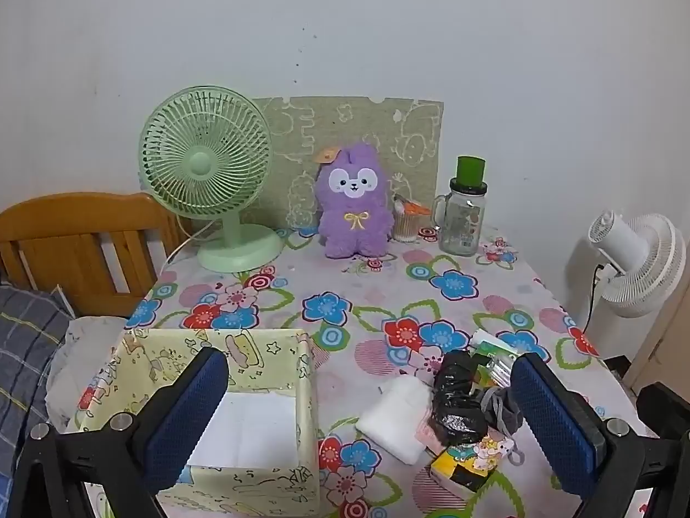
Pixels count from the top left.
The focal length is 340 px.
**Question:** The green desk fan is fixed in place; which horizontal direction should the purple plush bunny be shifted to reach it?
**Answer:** left

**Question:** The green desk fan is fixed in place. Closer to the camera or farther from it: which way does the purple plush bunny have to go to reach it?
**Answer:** closer

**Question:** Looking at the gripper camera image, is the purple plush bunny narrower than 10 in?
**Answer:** Yes.

